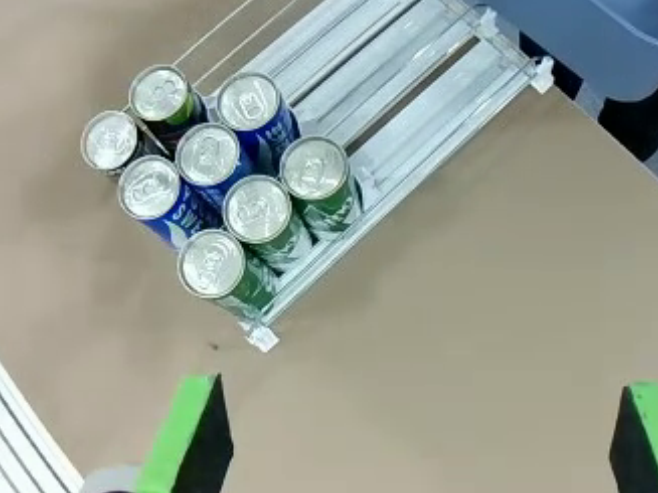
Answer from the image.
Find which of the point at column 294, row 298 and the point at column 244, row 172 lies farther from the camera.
The point at column 294, row 298

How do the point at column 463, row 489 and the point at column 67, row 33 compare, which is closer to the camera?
The point at column 463, row 489

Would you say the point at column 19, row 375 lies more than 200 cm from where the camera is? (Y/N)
N

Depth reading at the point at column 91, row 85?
74.3 cm

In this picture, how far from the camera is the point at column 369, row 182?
66.9 cm

